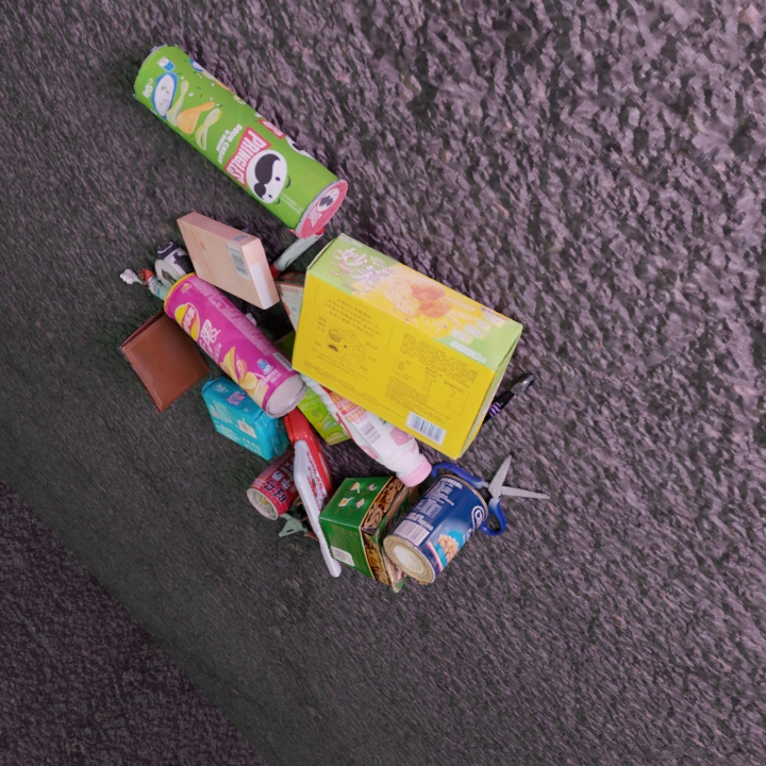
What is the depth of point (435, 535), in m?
1.110
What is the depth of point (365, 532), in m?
1.211
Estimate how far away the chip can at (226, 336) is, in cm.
121.9
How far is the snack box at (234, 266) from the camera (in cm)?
115.6
